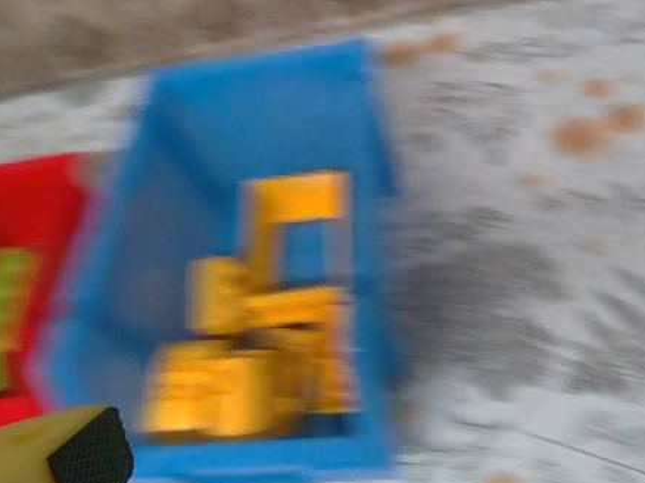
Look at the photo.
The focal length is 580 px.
Find the distance between the blue container at pixel (224, 122) and the camera. Use metres. Roughly is fine.
=> 0.40
my fingertips and the red container at pixel (21, 203): how far apart? Use metres. Roughly is fine.
=> 0.43
State the lateral offset of the blue container at pixel (224, 122) with respect to the gripper tips. Use metres. Roughly is fine. Count left as positive.
=> 0.12
